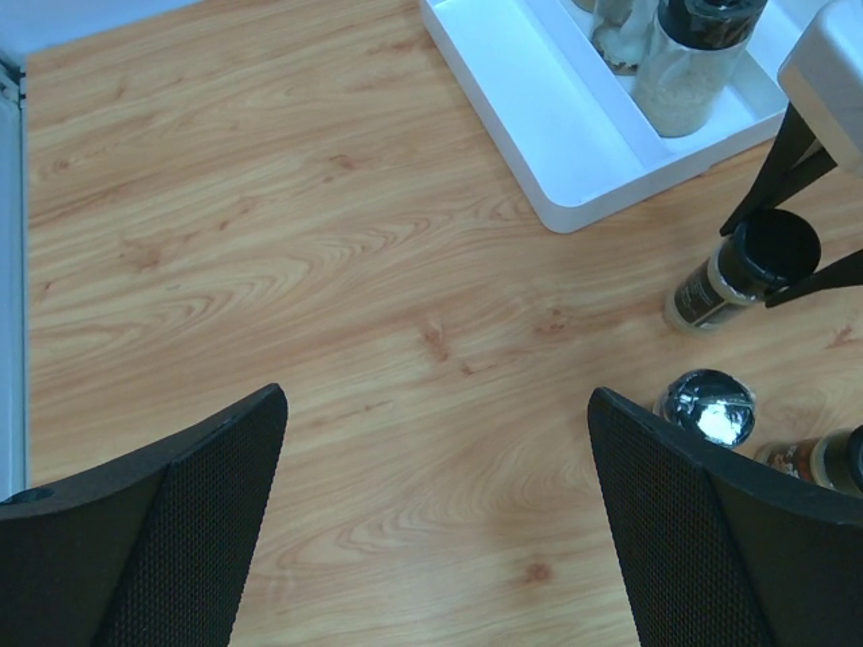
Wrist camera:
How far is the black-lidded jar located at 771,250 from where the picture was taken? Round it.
I'd say 26cm.

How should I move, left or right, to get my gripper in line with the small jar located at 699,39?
The answer is right.

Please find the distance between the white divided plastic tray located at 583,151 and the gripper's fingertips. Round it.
approx 34cm

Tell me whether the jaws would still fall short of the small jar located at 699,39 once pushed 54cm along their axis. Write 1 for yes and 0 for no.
0

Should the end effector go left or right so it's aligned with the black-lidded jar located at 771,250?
Right, no doubt.

